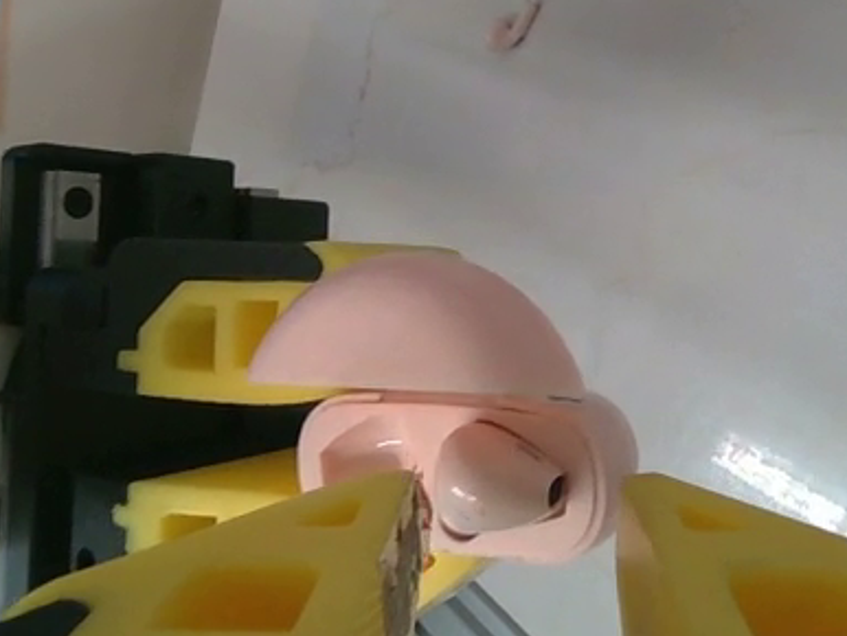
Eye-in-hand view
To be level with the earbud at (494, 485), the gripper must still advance 0.8 centimetres.
